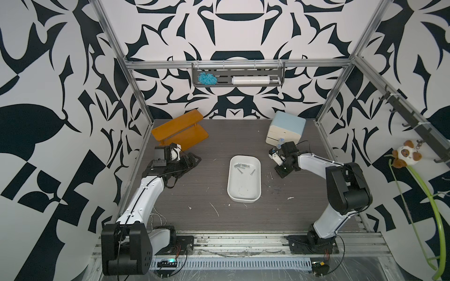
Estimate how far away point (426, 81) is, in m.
0.601
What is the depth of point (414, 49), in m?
0.696
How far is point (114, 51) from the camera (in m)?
0.867
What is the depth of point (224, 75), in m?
0.945
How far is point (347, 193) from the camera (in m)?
0.489
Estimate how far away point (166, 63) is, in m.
0.939
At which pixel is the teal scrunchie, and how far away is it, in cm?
(208, 79), 91.9 cm
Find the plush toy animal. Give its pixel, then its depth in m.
(406, 155), 0.612 m
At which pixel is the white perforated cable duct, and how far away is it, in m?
(187, 264), 0.711 m
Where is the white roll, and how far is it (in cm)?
(236, 80), 91.6 cm
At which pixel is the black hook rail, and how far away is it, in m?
(429, 139), 0.552 m
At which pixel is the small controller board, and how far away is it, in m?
(172, 263), 0.733 m
